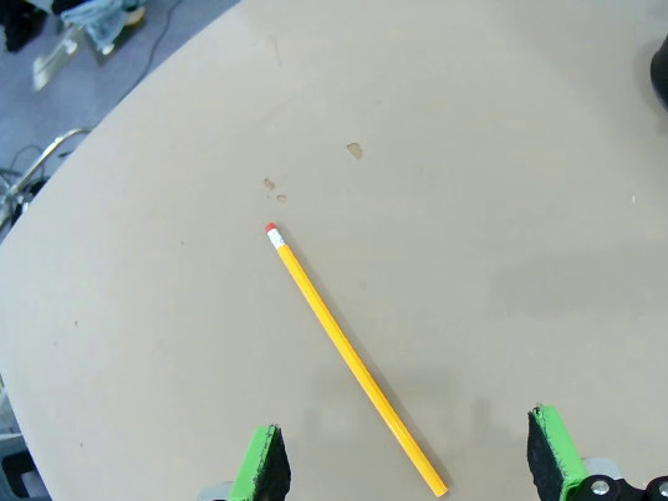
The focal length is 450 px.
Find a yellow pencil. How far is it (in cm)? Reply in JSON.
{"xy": [343, 347], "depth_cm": 24.7}
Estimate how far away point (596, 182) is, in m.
0.239
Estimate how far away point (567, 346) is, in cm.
23.3
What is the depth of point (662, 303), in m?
0.226
